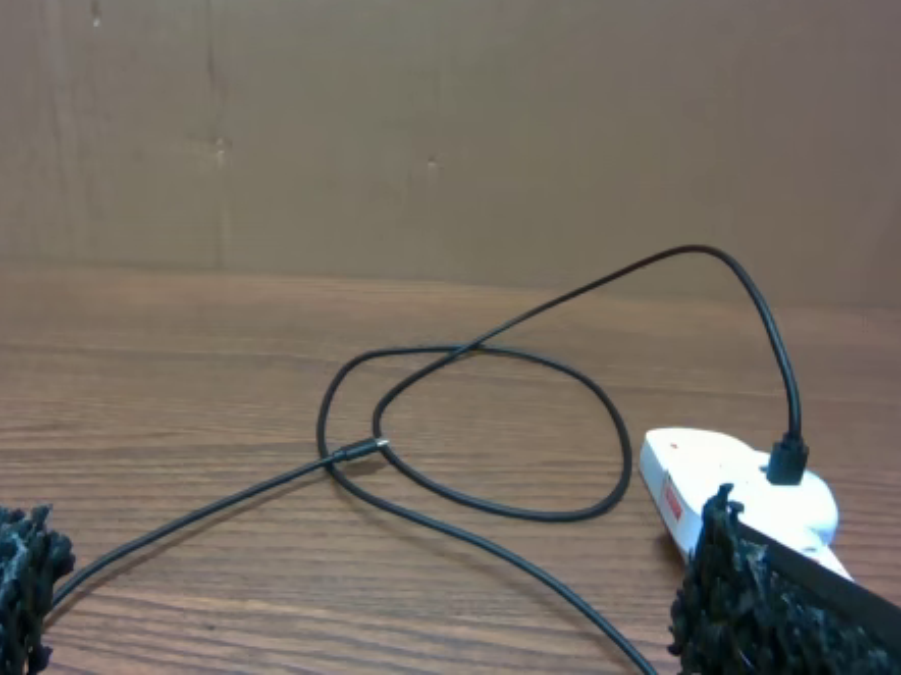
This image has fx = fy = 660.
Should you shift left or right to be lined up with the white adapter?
right
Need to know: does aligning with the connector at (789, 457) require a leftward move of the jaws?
no
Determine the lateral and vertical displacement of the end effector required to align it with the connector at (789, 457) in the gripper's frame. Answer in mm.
183 millimetres to the right and 111 millimetres down
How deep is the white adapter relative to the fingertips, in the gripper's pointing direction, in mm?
around 150 millimetres
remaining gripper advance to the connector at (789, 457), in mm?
around 165 millimetres
